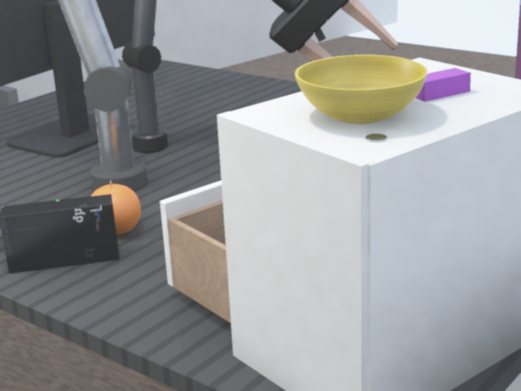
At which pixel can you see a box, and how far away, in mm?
(59, 233), 1299 mm

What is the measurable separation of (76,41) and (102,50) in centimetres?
4.6

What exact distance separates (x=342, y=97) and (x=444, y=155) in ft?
0.37

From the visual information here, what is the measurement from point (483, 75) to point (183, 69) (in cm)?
136.4

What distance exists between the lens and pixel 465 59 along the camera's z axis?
5604mm

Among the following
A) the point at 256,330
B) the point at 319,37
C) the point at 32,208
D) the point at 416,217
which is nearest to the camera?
the point at 416,217

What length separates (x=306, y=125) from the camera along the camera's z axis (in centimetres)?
92.0

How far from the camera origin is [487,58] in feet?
18.43

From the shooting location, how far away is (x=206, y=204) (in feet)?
3.96

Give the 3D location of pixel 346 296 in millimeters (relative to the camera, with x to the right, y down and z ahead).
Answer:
(84, 98, 877)

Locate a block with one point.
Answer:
(444, 84)

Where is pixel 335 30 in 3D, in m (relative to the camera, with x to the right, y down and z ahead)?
(0.525, -1.149, 6.277)

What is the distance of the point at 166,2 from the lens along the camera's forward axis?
5.29 m

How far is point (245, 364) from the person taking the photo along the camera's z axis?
1.06 meters

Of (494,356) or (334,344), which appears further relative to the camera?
(494,356)

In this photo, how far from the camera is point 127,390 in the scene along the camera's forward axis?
98.89 inches

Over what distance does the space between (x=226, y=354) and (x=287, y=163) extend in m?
0.30

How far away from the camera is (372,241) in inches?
33.12

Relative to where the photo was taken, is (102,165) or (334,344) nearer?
(334,344)
